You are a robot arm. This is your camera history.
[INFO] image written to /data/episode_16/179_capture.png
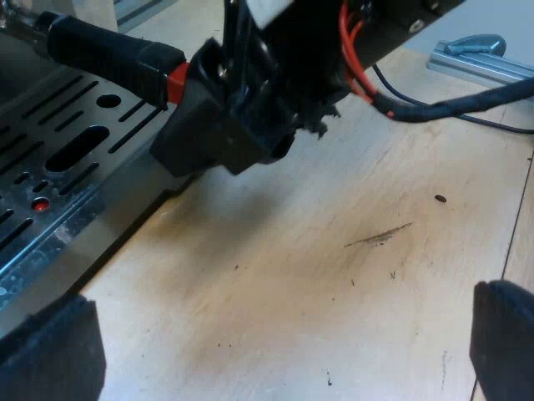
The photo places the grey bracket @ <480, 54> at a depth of 56.6 cm.
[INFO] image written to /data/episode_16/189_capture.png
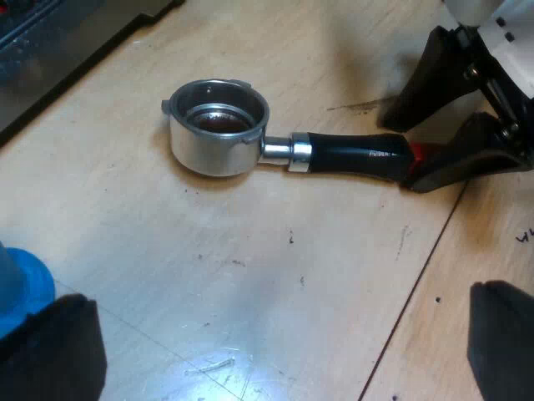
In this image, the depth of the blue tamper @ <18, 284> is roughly 24.3 cm.
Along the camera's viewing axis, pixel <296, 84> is 37.9 cm out.
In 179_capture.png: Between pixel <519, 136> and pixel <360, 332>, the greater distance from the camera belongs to pixel <519, 136>.
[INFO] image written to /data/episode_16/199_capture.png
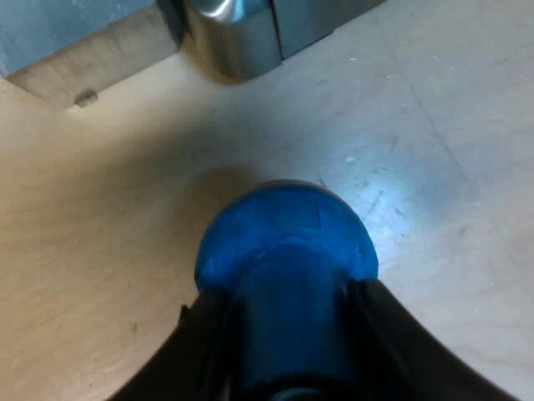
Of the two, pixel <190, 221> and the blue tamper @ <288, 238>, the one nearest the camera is the blue tamper @ <288, 238>.
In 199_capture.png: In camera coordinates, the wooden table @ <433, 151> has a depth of 21.1 cm.
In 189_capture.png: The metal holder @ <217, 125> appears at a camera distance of 31.4 cm.
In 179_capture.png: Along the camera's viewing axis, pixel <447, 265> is 38.7 cm out.
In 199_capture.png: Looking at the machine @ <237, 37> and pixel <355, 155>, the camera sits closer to the machine @ <237, 37>.
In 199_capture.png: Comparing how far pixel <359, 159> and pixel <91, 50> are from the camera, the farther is pixel <359, 159>.
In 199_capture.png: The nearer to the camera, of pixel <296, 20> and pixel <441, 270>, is pixel <296, 20>.
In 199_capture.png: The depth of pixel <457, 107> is 21.2 cm.
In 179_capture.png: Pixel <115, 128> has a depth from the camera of 37.9 cm.
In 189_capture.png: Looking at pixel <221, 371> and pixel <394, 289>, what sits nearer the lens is pixel <221, 371>.
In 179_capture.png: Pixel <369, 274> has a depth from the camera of 37.5 cm.
